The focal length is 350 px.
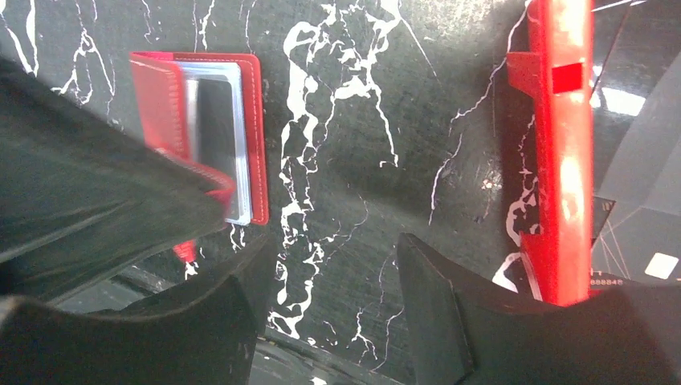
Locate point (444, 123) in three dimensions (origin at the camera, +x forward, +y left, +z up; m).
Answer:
(0.177, -0.053, 0.037)

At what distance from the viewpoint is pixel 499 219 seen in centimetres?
18.6

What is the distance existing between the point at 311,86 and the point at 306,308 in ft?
0.507

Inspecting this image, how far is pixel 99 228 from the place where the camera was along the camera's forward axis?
0.111m

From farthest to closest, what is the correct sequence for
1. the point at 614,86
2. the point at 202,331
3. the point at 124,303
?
the point at 124,303, the point at 614,86, the point at 202,331

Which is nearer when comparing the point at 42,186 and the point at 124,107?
the point at 42,186

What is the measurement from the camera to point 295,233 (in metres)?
0.229

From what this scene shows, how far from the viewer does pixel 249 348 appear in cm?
10.4

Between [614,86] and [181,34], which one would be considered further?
[181,34]

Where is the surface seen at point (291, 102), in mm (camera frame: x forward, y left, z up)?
(196, 28, 53)

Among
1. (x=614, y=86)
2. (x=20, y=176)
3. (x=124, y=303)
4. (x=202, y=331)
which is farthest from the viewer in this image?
(x=124, y=303)

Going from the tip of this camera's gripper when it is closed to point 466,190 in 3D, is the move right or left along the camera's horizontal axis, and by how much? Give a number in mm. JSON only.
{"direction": "right", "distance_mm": 69}

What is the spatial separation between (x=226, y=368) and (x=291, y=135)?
0.470 feet

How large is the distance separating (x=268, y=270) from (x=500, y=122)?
12.8 cm

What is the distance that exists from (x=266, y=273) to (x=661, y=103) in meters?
0.179

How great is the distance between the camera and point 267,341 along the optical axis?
11.06 inches

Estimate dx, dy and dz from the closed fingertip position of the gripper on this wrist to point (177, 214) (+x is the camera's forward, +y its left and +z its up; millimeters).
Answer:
(-23, 58, 12)

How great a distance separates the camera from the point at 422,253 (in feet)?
0.368

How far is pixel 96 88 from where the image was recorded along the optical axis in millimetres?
233

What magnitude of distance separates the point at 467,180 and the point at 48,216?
0.174 metres

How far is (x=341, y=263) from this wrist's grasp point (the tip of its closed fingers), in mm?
82

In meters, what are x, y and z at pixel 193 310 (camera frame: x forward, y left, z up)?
(0.069, 0.029, -0.023)

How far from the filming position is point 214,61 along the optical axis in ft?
0.629

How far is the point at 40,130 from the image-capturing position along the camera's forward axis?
0.085 m

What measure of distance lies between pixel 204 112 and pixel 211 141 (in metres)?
0.017

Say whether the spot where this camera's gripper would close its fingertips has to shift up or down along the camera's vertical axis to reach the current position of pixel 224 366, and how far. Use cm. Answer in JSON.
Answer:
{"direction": "down", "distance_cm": 2.2}

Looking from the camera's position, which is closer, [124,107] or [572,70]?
[572,70]
